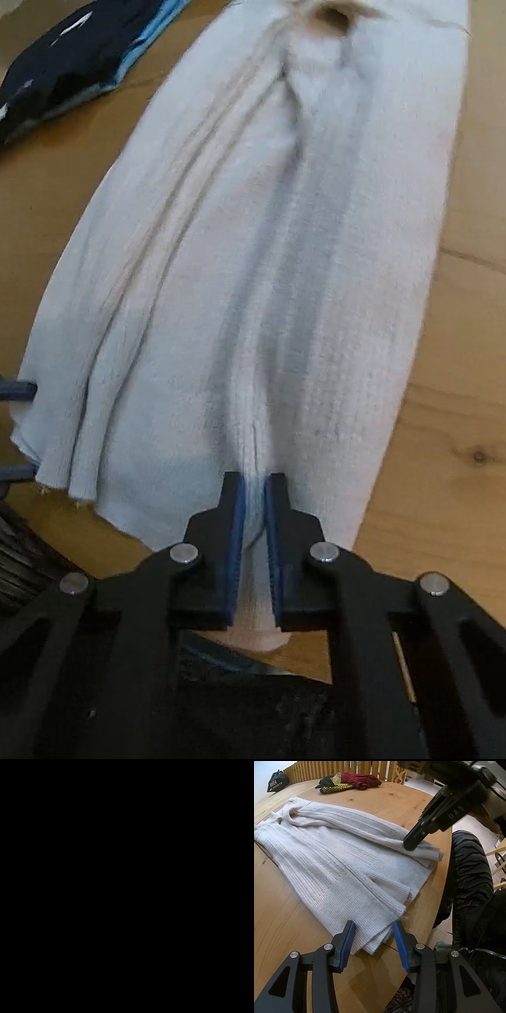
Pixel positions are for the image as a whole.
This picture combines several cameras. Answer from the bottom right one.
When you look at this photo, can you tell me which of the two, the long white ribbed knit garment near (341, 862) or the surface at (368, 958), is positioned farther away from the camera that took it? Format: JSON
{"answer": "long white ribbed knit garment near (341, 862)"}
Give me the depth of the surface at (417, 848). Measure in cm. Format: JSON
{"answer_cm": 16.6}
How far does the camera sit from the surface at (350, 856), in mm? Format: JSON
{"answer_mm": 165}
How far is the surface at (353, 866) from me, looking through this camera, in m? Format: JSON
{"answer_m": 0.150}
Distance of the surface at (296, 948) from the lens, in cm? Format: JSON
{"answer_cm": 10.8}
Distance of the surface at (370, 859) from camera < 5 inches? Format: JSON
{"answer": false}
